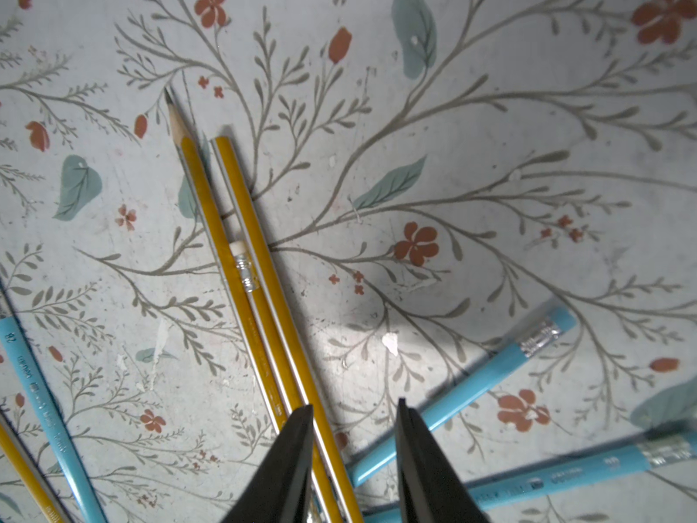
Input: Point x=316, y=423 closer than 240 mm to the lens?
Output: Yes.
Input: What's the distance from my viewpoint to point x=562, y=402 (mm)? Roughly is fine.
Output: 111
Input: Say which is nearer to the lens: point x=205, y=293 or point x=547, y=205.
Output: point x=547, y=205
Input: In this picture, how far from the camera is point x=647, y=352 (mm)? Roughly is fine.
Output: 99
